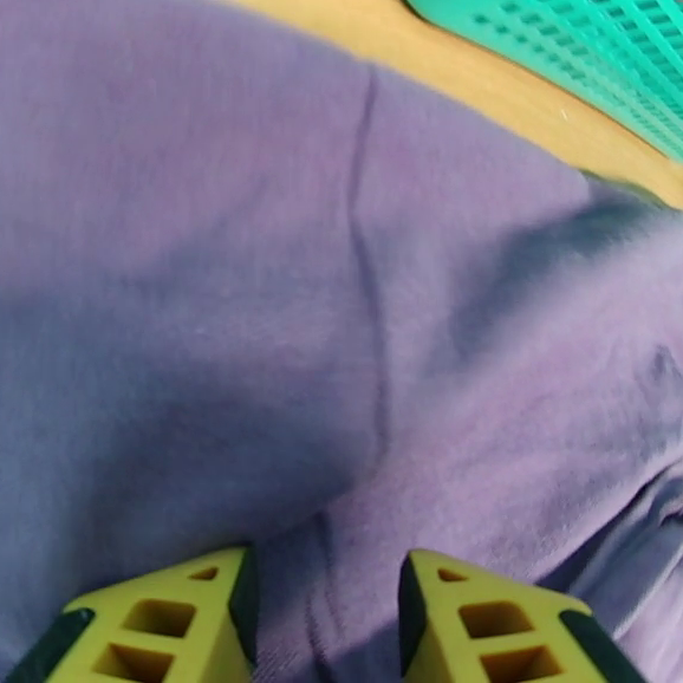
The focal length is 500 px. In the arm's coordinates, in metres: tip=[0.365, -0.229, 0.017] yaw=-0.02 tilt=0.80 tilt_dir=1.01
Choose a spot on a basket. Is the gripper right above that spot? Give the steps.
Basket: at (655, 43)
Spot straight below the gripper: (326, 561)
Offset right in the picture ≈ 0.110 m
Offset up in the picture ≈ 0.161 m
Picture right, in the arm's axes = (cos(yaw), sin(yaw)) = (cos(-0.02), sin(-0.02)) = (1.000, -0.020)
Picture up, in the arm's axes = (-sin(yaw), cos(yaw)) = (0.020, 1.000)
Move = offset right × picture right + offset up × picture up = 0.110 × (1.000, -0.020) + 0.161 × (0.020, 1.000) = (0.113, 0.159) m
New position = tip + move = (0.365, -0.229) + (0.113, 0.159) = (0.478, -0.070) m
Distance to move = √(0.113² + 0.159²) = 0.195 m
Lined up (within 0.02 m)? 0.195 ≥ 0.02, so no
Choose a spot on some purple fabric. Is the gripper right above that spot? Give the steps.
Purple fabric: at (228, 287)
Spot straight below the gripper: (326, 561)
Offset right in the picture ≈ -0.022 m
Offset up in the picture ≈ 0.057 m
Picture right, in the arm's axes = (cos(yaw), sin(yaw)) = (cos(-0.02), sin(-0.02)) = (1.000, -0.020)
Picture up, in the arm's axes = (-sin(yaw), cos(yaw)) = (0.020, 1.000)
Move = offset right × picture right + offset up × picture up = -0.022 × (1.000, -0.020) + 0.057 × (0.020, 1.000) = (-0.021, 0.057) m
New position = tip + move = (0.365, -0.229) + (-0.021, 0.057) = (0.344, -0.172) m
Distance to move = √((-0.021)² + 0.057²) = 0.061 m
Lined up (within 0.02 m)? 0.061 ≥ 0.02, so no
